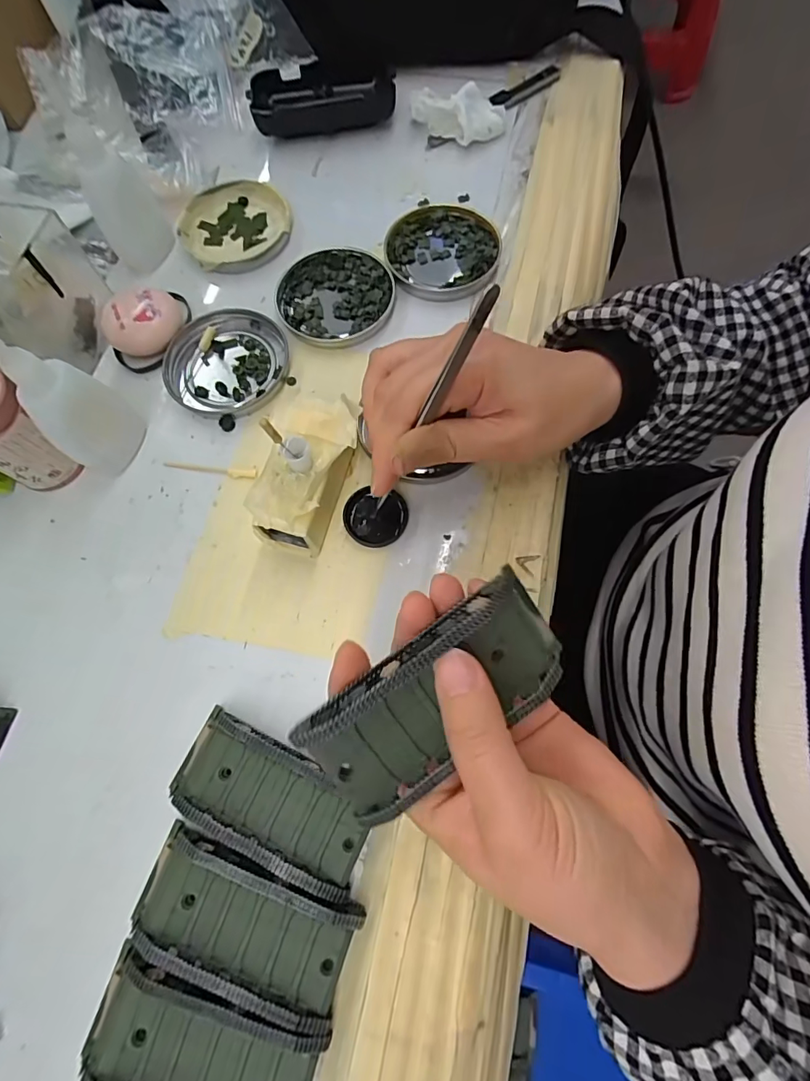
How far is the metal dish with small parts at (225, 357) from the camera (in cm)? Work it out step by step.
Edges: (161, 365), (289, 365)
Actual size ≈ 8.3 cm
Size in the image = 289 − 161 = 128 px
Focal length ≈ 480 px
Depth = focal length × actual size ÷ size in the image = 480 × 8.3 ÷ 128 = 31.1 cm
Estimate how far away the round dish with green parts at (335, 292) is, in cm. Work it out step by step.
Edges: (275, 298), (395, 298)
Actual size ≈ 8.1 cm
Size in the image = 395 − 275 = 120 px
Depth = focal length × actual size ÷ size in the image = 480 × 8.1 ÷ 120 = 32.4 cm
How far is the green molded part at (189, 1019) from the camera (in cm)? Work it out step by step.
Edges: (105, 994), (312, 1080)
Actual size ≈ 9.1 cm
Size in the image = √((312 − 105)² + (1080 − 994)²) = 224 px
Depth = focal length × actual size ÷ size in the image = 480 × 9.1 ÷ 224 = 19.5 cm
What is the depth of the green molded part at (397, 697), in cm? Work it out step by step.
Edges: (331, 784), (542, 618)
Actual size ≈ 9.8 cm
Size in the image = √((542 − 331)² + (784 − 618)²) = 268 px
Depth = focal length × actual size ÷ size in the image = 480 × 9.8 ÷ 268 = 17.6 cm
